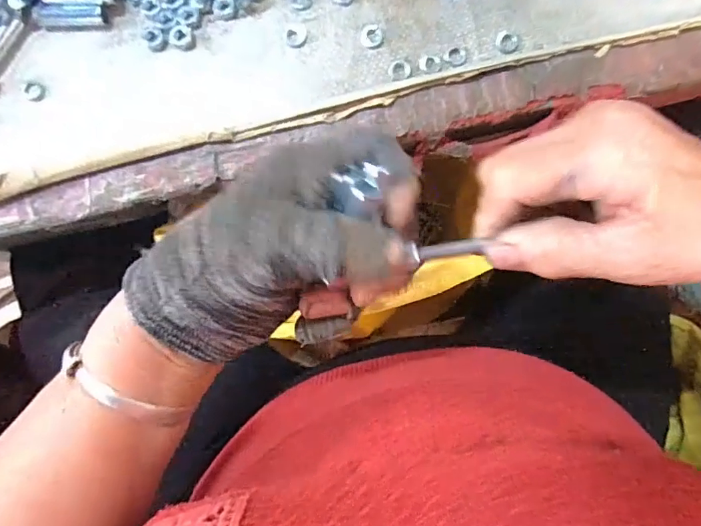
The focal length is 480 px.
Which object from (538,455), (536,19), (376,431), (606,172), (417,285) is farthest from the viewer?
(417,285)

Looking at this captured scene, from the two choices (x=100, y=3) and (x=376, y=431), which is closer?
(x=376, y=431)

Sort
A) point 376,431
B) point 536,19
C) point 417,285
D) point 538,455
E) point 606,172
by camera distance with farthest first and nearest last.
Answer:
1. point 417,285
2. point 536,19
3. point 376,431
4. point 538,455
5. point 606,172

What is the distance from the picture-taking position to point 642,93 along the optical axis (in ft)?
0.988

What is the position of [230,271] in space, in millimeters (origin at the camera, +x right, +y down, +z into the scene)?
(-45, 3, 190)

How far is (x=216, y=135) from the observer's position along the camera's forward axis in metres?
0.321

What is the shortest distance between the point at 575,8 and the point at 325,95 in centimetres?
17.5

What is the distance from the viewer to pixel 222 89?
0.326m

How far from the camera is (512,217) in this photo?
7.71 inches

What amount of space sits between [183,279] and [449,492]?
14.2 centimetres

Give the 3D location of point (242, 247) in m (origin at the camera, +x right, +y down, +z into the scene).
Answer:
(-0.041, -0.006, 0.188)

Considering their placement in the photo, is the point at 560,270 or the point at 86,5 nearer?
the point at 560,270

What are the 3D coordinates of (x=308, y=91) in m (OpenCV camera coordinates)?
(-0.026, -0.114, 0.321)

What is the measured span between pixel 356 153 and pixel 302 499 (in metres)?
0.153

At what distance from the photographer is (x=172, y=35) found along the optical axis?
32.6 cm

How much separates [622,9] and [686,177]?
0.658ft

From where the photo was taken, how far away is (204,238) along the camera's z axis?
195mm

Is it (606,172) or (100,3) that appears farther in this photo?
(100,3)

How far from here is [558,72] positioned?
0.303m

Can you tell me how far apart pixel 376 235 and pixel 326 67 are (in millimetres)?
174

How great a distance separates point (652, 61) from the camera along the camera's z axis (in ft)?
0.977

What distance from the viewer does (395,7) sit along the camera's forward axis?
314mm

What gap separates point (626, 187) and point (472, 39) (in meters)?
0.186
